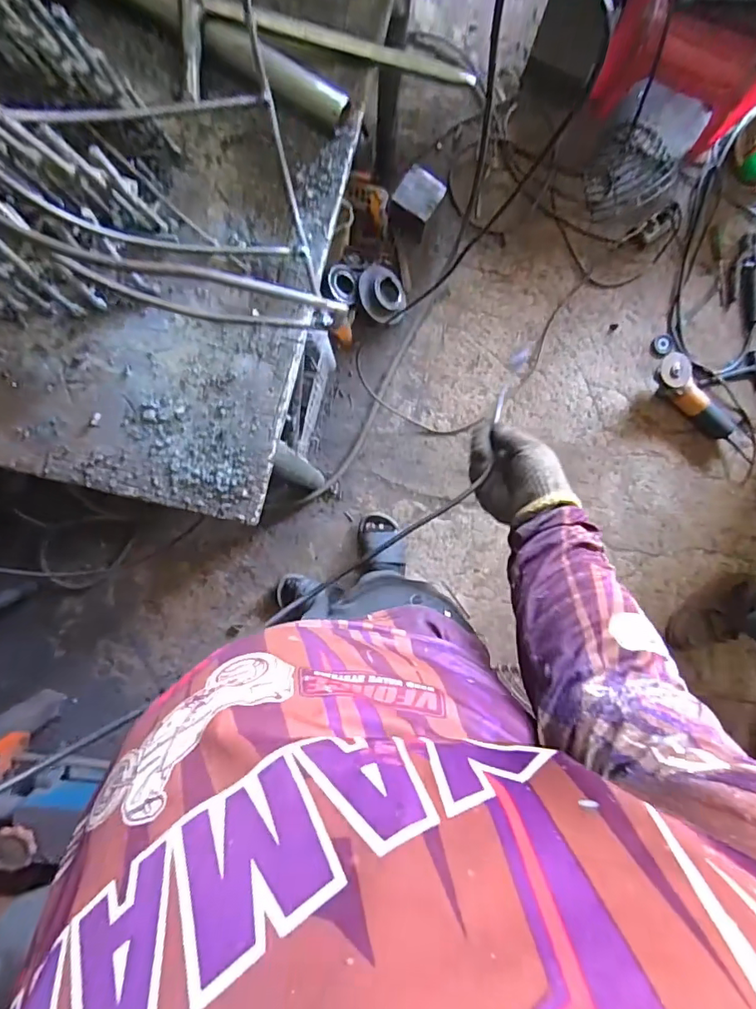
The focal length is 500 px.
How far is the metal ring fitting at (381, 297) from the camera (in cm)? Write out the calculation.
Opposite edges: (381, 265), (381, 324)
Actual span ≈ 14.5 cm
Span in pixels = 324 − 265 = 59 px
Distance from the camera = focal length × actual span / span in pixels = 500 × 14.5 / 59 = 122.9 cm
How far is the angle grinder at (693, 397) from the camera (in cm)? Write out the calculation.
Opposite edges: (662, 359), (725, 440)
Actual span ≈ 27.2 cm
Span in pixels = √((725 − 662)² + (440 − 359)²) = 103 px
Distance from the camera = focal length × actual span / span in pixels = 500 × 27.2 / 103 = 132.0 cm
